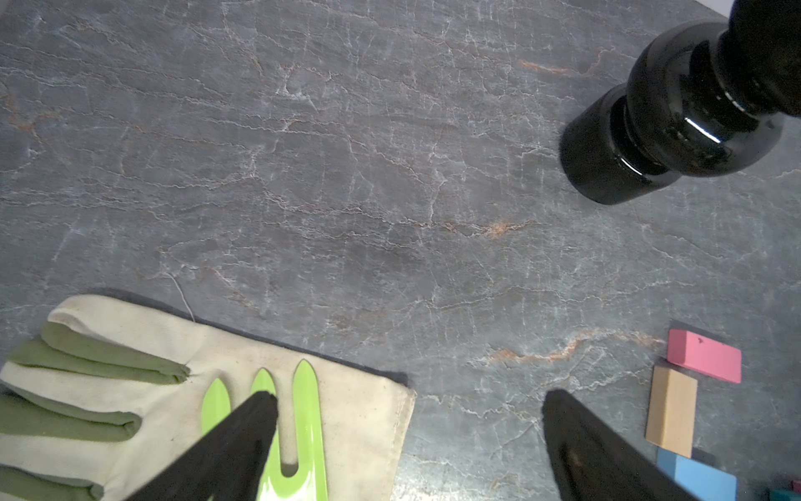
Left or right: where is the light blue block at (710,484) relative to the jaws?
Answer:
right
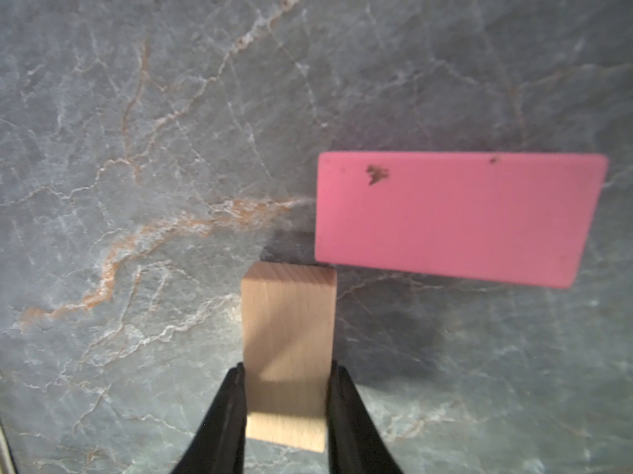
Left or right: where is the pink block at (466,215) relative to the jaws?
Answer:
right
